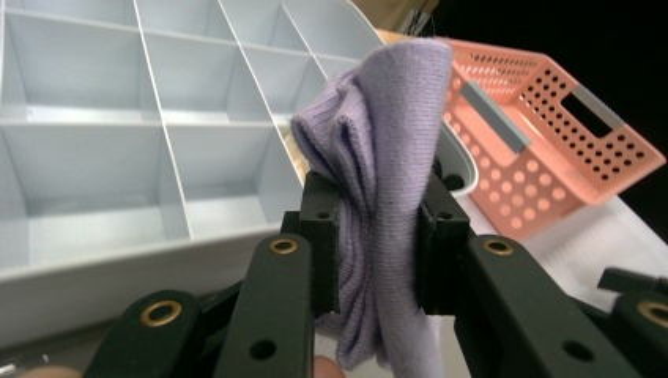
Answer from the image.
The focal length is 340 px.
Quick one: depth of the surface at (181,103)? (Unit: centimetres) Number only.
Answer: 25.5
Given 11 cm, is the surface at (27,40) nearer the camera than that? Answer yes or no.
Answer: No.
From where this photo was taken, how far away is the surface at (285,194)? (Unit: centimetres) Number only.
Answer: 19.8
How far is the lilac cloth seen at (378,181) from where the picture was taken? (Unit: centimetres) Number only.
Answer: 8.6
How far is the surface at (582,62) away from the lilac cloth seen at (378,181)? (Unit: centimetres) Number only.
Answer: 123.9
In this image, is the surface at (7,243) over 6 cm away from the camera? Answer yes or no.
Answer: Yes.
